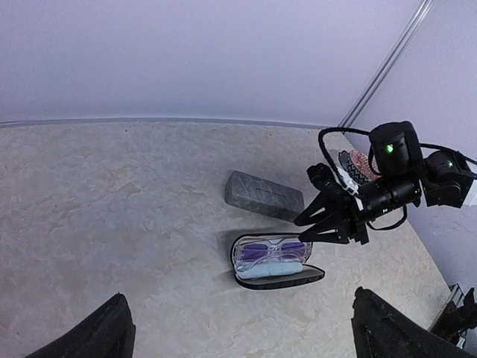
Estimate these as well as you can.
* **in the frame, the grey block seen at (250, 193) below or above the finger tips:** above
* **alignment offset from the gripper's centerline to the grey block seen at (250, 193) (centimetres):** 2.2 to the right / 15.5 down
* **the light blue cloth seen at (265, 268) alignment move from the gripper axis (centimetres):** 4.3 to the right / 22.9 down
